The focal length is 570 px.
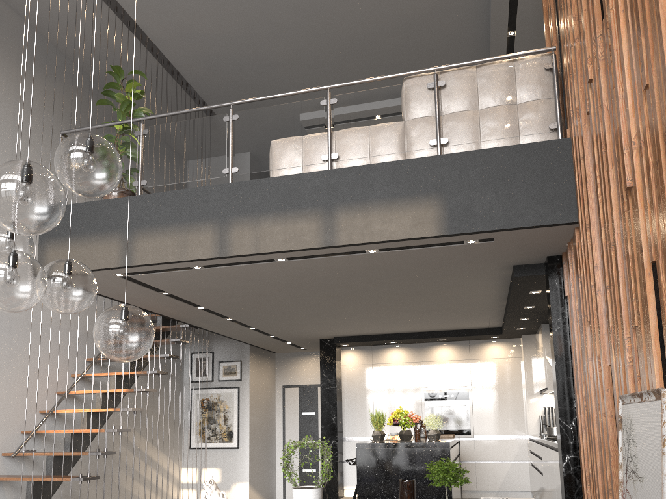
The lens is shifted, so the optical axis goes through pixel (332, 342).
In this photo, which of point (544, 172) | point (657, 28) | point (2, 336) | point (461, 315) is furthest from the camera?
point (461, 315)

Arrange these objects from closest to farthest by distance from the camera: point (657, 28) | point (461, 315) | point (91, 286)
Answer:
point (657, 28)
point (91, 286)
point (461, 315)

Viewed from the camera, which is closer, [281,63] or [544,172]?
[544,172]

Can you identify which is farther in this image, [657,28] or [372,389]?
[372,389]

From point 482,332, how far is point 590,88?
5.04 m

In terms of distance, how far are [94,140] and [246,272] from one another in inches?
111

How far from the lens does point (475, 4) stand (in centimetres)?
635

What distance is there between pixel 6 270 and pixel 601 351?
295cm

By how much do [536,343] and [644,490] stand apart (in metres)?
5.86

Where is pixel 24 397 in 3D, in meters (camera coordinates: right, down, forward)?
(-3.35, 0.61, 6.18)

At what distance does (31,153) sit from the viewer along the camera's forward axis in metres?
6.47

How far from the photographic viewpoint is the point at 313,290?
561cm

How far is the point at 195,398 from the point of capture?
9373mm

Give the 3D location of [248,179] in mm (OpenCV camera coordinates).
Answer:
(-1434, -2780, 9696)

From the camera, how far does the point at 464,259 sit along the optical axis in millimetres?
4624

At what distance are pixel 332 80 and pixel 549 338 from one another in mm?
4477

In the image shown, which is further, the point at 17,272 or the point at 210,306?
the point at 210,306

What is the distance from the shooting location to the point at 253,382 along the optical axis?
9.37 metres

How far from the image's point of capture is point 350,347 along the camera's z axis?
29.4 feet

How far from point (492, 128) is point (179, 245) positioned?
253 cm

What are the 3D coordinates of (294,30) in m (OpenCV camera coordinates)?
(-0.46, -3.68, 6.72)

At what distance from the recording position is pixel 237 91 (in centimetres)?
792

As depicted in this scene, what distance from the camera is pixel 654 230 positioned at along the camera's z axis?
2218 millimetres
